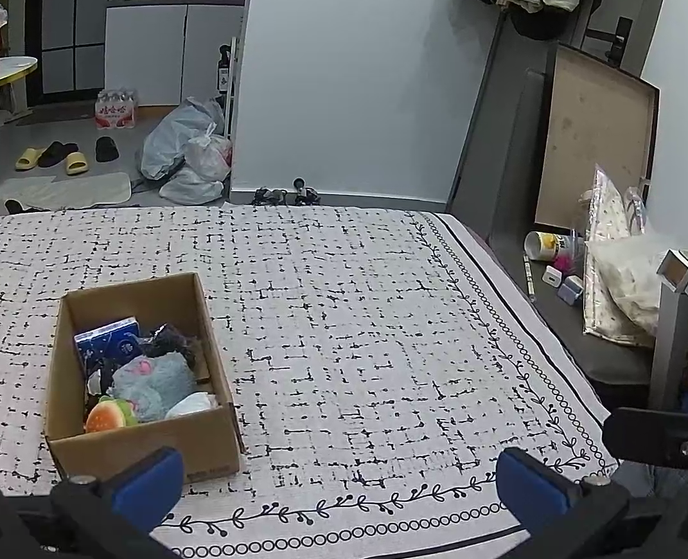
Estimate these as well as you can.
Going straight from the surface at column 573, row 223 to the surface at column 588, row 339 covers 13.3 inches.
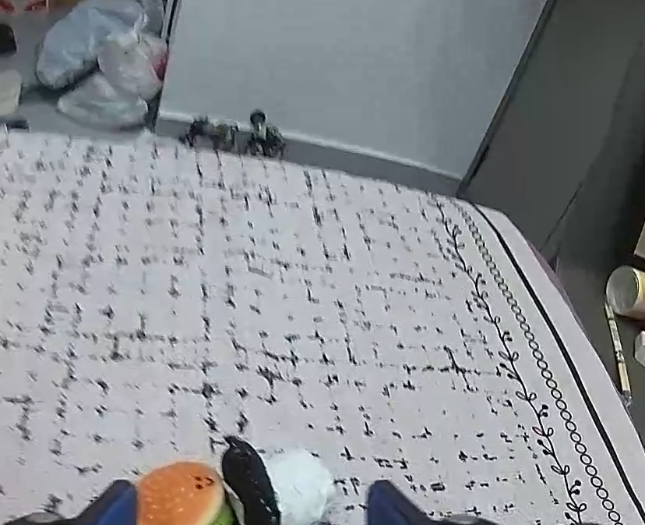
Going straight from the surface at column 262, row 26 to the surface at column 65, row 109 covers 22.8 inches.
